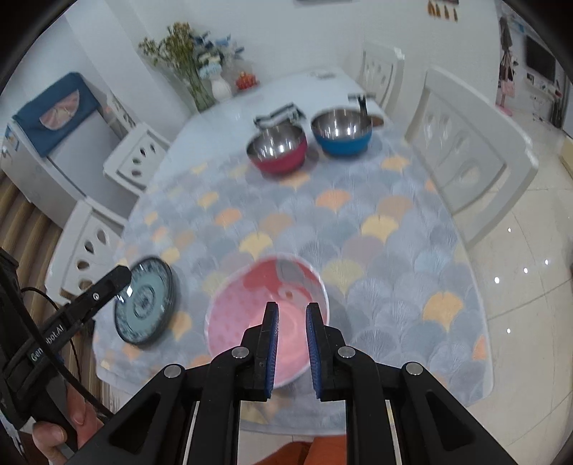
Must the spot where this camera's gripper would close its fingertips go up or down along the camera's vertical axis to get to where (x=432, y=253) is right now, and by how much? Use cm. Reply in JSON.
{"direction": "up", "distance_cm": 3.4}

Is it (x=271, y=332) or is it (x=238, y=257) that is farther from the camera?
(x=238, y=257)

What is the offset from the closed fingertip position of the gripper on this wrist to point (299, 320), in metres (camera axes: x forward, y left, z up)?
(0.138, -0.013, -0.051)

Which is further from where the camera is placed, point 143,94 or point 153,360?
point 143,94

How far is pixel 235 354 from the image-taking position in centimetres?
7.6

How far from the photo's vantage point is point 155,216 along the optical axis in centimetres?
49.1

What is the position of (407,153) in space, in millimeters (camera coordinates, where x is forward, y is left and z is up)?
(352, -233, 192)

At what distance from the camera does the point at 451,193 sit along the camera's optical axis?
0.337 metres

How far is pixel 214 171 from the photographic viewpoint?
50.0 cm

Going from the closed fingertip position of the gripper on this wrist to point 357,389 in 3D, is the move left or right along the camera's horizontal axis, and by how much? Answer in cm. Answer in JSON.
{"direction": "right", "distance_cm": 2.2}

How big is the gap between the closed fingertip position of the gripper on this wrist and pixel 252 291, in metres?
0.147

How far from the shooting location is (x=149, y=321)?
0.319 m

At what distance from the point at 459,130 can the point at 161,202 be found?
72.2 cm

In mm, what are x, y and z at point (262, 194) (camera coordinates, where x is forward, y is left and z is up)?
(405, 49, 108)

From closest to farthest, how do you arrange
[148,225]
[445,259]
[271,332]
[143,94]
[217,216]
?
[271,332], [445,259], [217,216], [148,225], [143,94]

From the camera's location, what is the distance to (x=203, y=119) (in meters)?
0.807

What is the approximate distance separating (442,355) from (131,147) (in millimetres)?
1121

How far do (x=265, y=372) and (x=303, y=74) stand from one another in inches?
46.32

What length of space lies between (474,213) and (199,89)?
1.175 meters

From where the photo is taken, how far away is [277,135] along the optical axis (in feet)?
1.356

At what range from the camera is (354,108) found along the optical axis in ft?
1.700

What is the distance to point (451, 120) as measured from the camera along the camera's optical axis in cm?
28.7

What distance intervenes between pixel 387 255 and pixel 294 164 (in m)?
0.240

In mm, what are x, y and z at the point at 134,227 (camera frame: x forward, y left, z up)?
(503, 433, 67)

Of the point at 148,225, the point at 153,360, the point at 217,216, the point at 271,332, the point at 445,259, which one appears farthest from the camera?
the point at 148,225

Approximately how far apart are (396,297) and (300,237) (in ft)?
0.543

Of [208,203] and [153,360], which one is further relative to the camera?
[208,203]
